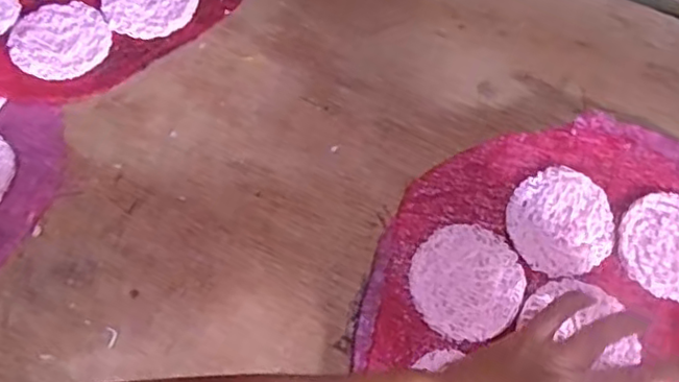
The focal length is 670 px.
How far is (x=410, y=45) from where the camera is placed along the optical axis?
23.30 inches

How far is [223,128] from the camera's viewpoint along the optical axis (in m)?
0.556

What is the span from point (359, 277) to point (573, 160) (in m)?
0.189

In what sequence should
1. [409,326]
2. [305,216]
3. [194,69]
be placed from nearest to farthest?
[409,326], [305,216], [194,69]

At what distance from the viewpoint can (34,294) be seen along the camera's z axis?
1.637 feet

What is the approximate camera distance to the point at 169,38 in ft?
1.958

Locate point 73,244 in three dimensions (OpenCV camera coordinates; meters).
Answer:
(-0.196, 0.039, 0.514)

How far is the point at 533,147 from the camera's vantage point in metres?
0.517

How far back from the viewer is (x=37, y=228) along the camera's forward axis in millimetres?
521

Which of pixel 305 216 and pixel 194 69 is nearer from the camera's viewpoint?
pixel 305 216

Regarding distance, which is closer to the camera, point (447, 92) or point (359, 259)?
point (359, 259)

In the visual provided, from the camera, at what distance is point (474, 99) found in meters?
0.565

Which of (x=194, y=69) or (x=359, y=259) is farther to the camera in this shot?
(x=194, y=69)

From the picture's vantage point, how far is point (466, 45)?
0.588 metres

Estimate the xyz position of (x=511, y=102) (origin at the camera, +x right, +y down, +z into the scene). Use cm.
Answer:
(14.9, -7.6, 56.4)

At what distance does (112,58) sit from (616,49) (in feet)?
1.460

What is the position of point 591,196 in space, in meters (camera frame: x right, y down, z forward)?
(0.191, 0.004, 0.494)

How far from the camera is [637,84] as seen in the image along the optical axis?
566 mm

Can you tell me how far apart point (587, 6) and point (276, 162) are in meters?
0.322

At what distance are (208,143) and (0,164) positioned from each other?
15.7 centimetres

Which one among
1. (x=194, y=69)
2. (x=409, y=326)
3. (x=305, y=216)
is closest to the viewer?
(x=409, y=326)

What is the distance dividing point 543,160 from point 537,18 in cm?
15.9

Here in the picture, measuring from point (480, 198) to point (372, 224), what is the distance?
3.33 inches
